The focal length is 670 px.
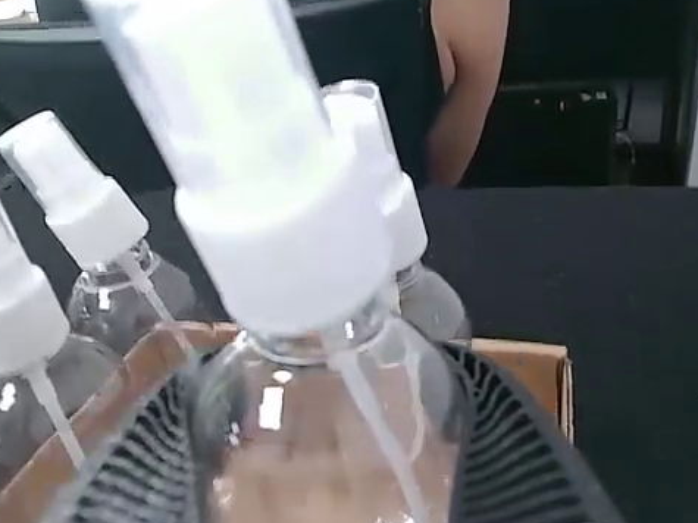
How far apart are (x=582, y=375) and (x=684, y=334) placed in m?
0.05

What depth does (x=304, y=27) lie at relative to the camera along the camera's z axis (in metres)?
0.55

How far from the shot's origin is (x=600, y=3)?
1678 millimetres

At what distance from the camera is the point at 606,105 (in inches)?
68.05

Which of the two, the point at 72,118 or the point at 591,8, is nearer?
the point at 72,118

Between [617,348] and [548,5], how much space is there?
5.448 ft

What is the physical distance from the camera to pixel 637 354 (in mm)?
275

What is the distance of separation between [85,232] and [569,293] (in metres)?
0.22

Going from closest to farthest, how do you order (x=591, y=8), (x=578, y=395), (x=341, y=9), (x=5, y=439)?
(x=5, y=439) → (x=578, y=395) → (x=341, y=9) → (x=591, y=8)

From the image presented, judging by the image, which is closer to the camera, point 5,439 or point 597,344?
point 5,439

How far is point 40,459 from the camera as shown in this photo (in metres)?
0.16

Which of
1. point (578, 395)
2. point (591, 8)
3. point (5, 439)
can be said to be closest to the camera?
point (5, 439)

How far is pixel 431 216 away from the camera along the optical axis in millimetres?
400

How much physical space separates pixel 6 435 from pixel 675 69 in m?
1.90

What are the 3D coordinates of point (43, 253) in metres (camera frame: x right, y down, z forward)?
(-0.196, -0.005, 0.435)

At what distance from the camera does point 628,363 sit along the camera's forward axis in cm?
27.2

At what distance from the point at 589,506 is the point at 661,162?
1993 millimetres

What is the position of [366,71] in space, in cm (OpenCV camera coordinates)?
(1.6, -17.2, 59.6)

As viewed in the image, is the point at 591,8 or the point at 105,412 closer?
the point at 105,412

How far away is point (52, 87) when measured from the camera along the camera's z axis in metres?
0.61

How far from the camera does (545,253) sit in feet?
1.14

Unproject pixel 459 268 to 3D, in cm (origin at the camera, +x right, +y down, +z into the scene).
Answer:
(5.8, 0.4, 34.9)

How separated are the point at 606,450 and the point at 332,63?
43.3 cm
